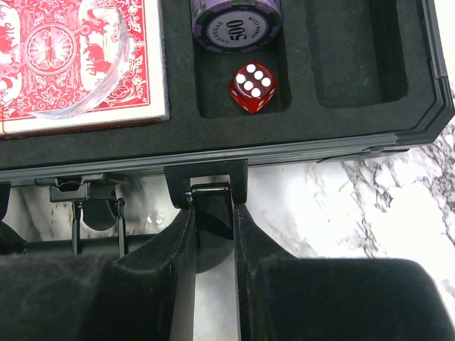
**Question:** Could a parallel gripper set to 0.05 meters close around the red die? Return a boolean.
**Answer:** true

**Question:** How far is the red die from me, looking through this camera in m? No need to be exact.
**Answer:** 0.13 meters

